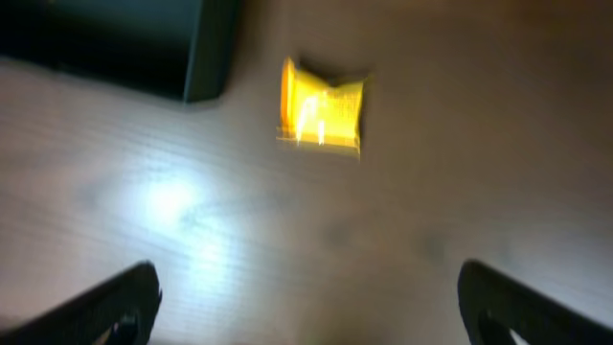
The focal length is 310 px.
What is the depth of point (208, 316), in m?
0.32
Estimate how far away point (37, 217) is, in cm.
28.7
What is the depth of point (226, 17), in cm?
22.5
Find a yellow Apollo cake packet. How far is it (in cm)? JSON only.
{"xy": [320, 105], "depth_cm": 23.8}
